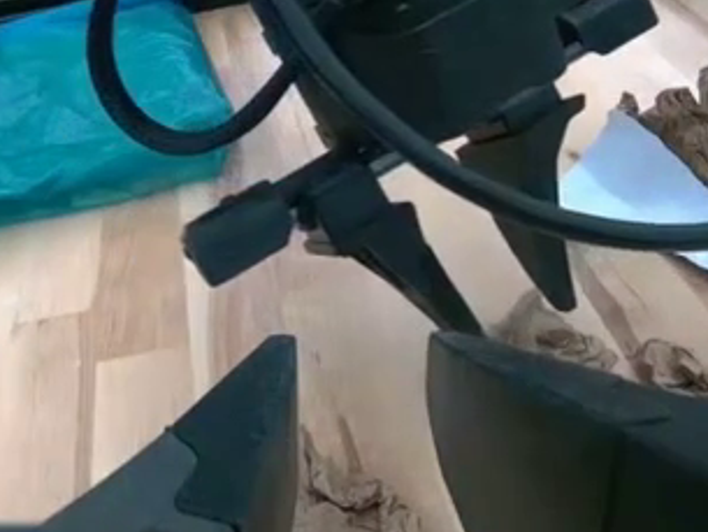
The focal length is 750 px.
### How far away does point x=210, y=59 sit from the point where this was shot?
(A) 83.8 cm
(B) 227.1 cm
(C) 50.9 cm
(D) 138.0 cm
(C) 50.9 cm

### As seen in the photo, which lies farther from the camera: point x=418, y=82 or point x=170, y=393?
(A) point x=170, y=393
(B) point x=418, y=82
(A) point x=170, y=393

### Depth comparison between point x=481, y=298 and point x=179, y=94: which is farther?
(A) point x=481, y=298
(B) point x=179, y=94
(B) point x=179, y=94

